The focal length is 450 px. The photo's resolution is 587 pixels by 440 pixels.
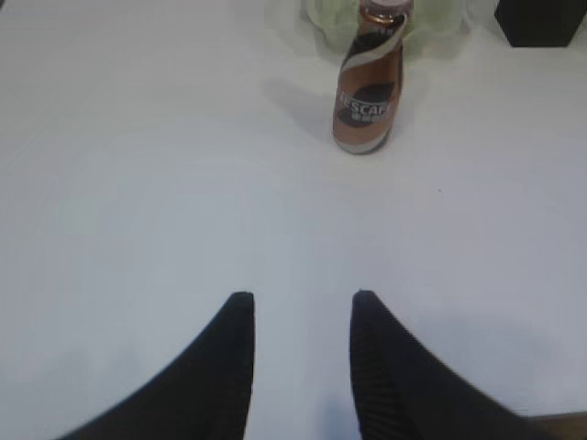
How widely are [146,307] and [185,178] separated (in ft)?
0.419

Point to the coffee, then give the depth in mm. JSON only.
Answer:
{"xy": [371, 92], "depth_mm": 379}

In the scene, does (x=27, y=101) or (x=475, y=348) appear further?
(x=27, y=101)

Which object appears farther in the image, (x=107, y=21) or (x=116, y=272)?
(x=107, y=21)

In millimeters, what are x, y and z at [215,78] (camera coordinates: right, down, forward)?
(-88, -140, 504)

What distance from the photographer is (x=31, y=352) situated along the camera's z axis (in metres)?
0.326

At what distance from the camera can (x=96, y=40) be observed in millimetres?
535

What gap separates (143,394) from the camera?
0.073 m

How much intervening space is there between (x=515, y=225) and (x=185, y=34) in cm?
42.2

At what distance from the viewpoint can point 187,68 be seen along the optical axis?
20.16 inches

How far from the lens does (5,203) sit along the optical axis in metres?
0.398

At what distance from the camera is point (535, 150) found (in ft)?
1.494

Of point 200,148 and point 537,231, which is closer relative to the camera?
point 537,231

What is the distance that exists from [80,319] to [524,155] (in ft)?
1.394

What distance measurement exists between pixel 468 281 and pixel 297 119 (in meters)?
0.228

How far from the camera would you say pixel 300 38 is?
0.551 metres

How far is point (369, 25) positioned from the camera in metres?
0.344

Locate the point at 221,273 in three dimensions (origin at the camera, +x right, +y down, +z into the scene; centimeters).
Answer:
(-5.9, 5.6, 36.5)
